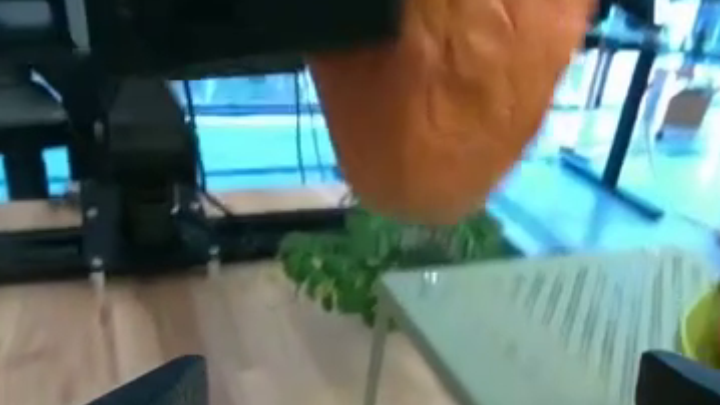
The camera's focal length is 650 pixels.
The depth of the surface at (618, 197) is 3.33 m.
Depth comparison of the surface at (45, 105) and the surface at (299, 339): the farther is the surface at (45, 105).
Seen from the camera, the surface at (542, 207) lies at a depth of 3.12 m.
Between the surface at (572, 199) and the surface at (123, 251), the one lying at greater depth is the surface at (572, 199).
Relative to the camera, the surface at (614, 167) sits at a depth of 3.43 m.
